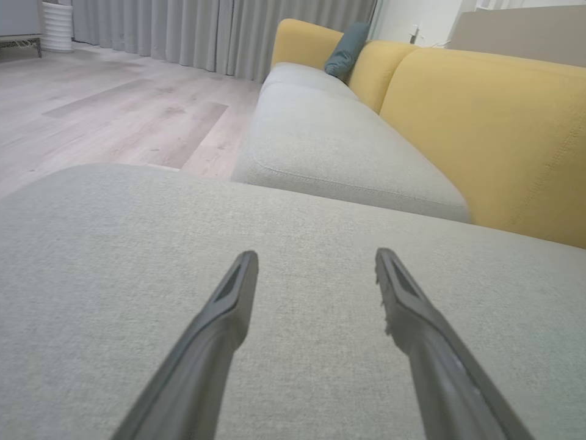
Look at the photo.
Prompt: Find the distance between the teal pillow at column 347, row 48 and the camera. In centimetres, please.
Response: ~222.2 centimetres

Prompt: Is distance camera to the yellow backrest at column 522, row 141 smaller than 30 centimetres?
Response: No

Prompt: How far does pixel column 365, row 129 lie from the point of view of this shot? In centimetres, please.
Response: ~92.7 centimetres

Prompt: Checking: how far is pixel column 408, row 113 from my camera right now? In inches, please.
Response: ~47.8 inches

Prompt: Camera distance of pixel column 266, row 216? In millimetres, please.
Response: ~365 millimetres

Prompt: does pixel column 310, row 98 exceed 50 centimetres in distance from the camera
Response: Yes

